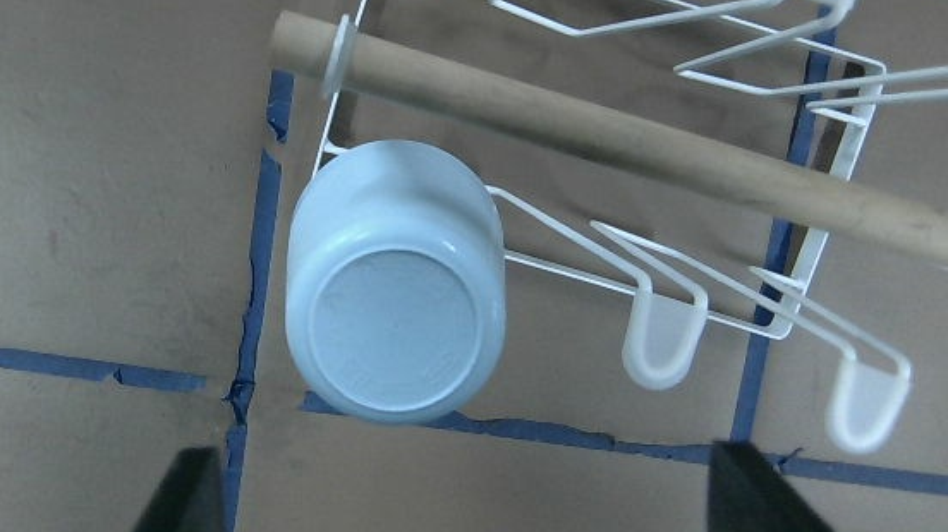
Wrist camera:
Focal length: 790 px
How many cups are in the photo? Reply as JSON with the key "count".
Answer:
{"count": 1}
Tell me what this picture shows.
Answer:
A light blue cup sits with its base facing the camera on a white wire rack with a wooden rod across it, above a brown surface marked with blue tape.
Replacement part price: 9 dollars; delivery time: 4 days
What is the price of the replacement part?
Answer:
The replacement part costs 9 dollars.
would the IKEA cup at (x=395, y=304) be more than 0.02 m across
Write 1 for yes and 0 for no.
Answer:
1
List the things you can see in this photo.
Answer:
There is a light blue cup, a white wire rack, a wooden rod, strips of blue tape and two dark gripper tips.
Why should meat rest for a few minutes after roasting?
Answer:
Resting helps the meat keep its juices when it is cut.
what depth is the IKEA cup at (x=395, y=304) at
Use meters.
Answer:
0.20
